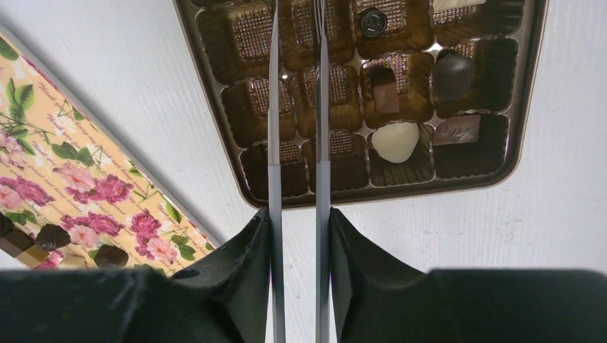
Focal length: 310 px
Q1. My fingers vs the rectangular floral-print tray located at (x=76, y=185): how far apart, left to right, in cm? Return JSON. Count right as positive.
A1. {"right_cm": -21.6}

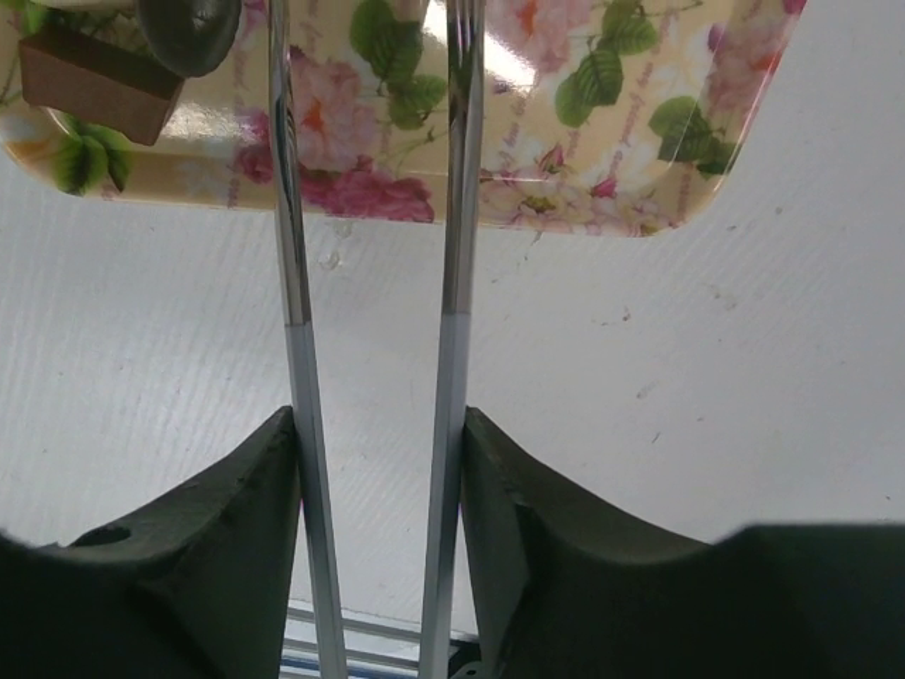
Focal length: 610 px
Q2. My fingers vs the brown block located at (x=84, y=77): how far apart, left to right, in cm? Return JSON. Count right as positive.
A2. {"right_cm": -7.3}

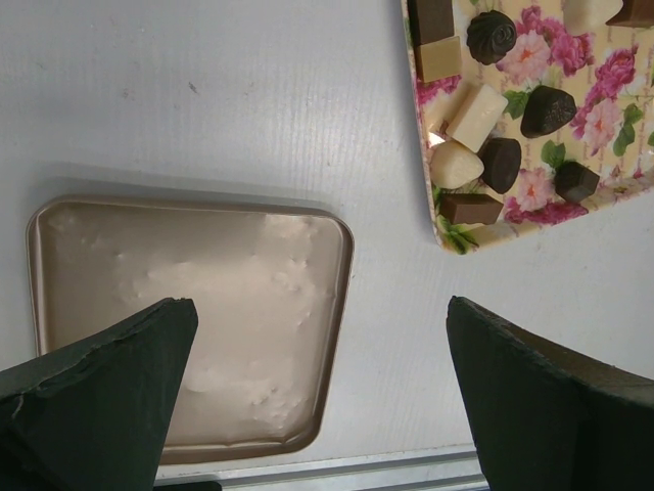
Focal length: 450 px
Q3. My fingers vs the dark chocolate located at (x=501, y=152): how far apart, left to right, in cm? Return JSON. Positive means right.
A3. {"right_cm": 11.5}

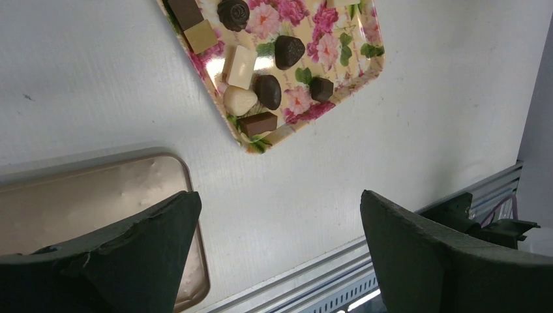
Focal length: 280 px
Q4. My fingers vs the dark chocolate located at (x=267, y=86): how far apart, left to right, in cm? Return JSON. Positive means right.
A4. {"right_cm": -1.2}

